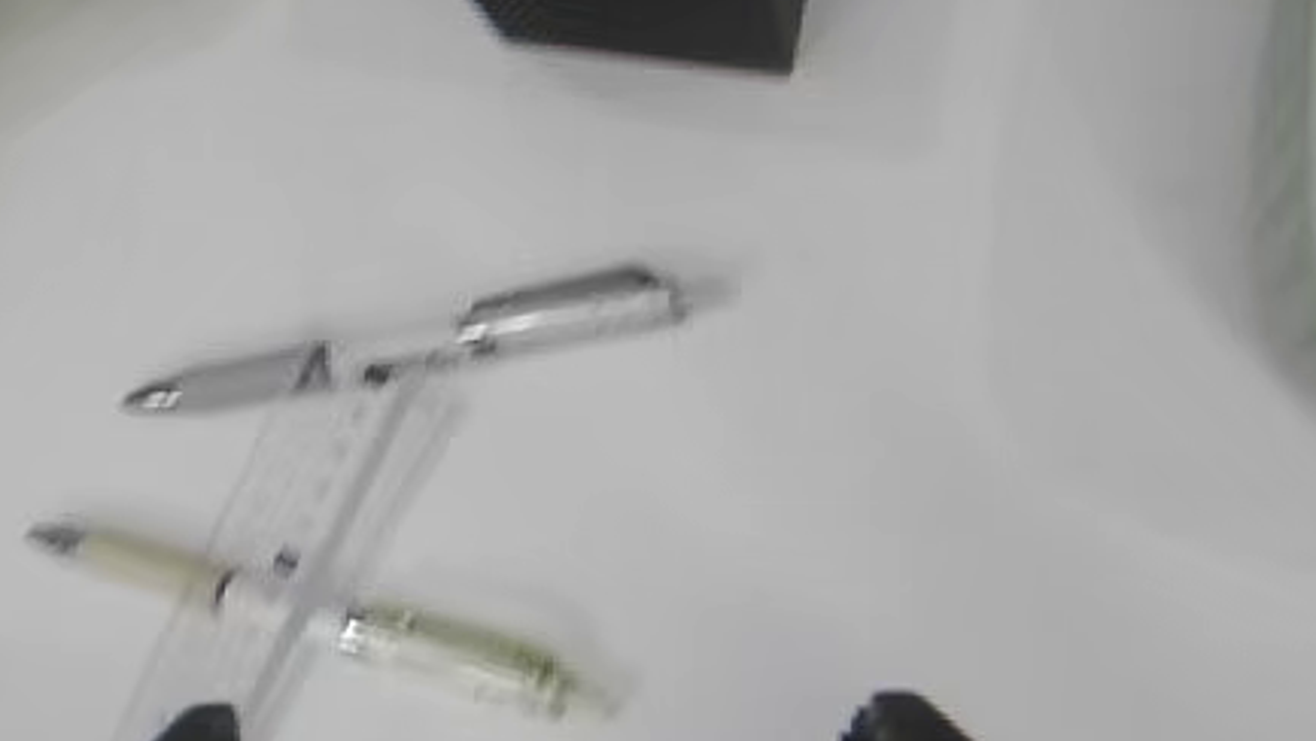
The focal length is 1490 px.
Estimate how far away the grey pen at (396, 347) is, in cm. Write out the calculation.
Real size: about 14.0 cm
Edge pixels: (125, 404), (681, 289)
Apparent size = sqrt((681 - 125)^2 + (404 - 289)^2) = 568 px
Distance from the camera = focal length * real size / apparent size = 1490 * 14.0 / 568 = 36.7 cm
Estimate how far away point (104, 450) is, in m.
0.372
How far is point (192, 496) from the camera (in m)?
0.366
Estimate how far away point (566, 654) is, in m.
0.342
